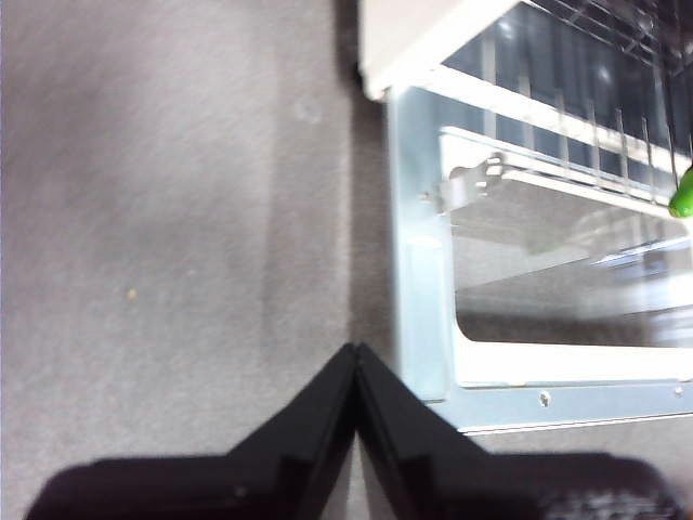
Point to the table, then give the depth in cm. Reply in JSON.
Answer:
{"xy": [164, 217], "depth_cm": 21.3}

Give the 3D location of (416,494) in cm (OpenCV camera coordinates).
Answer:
(0.8, 2.9, 6.1)

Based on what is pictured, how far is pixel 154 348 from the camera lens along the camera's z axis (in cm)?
20.3

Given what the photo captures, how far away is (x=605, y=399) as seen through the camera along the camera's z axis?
258 millimetres

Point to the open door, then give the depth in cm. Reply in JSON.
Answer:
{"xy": [422, 272], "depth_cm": 21.9}

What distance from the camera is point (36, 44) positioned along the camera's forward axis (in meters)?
0.200

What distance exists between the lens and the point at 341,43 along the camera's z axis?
0.901ft

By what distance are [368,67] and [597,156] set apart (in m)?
0.179

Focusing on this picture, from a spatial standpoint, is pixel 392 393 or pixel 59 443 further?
pixel 59 443

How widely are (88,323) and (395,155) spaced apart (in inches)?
5.74

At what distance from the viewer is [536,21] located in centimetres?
31.4

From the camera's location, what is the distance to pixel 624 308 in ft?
1.189

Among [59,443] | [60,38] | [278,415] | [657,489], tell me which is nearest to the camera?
[657,489]

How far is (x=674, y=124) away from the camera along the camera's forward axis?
36.8 cm

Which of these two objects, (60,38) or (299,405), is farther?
(60,38)

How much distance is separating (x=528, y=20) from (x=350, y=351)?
0.279 m

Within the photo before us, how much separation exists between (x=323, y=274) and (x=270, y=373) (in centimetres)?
5.4

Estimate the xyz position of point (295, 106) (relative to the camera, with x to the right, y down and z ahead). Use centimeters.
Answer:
(-3.1, -8.0, 25.4)

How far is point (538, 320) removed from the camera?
317mm
